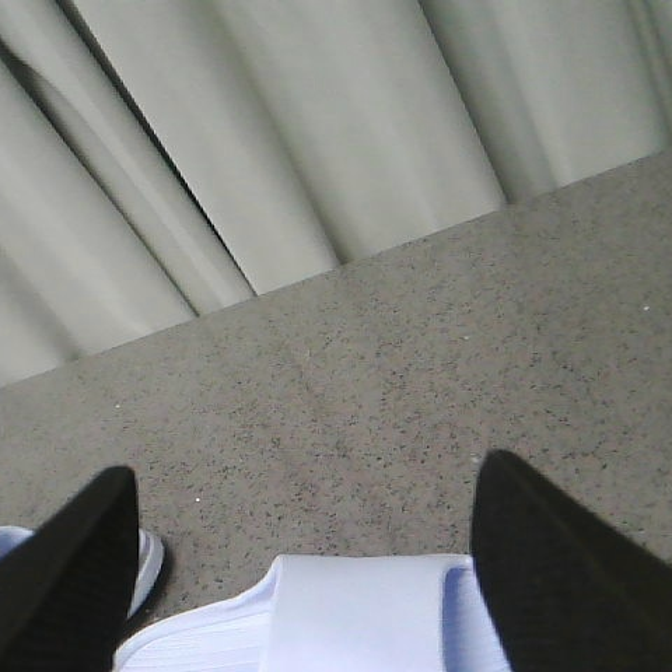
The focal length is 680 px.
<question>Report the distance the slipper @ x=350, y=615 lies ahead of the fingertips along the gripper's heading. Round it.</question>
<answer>13 cm</answer>
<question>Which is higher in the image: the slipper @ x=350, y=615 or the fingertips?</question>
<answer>the fingertips</answer>
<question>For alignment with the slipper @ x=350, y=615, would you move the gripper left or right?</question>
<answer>right</answer>
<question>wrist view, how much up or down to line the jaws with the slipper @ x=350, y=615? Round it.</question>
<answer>down 15 cm</answer>
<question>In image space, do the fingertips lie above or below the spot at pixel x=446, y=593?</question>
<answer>above</answer>
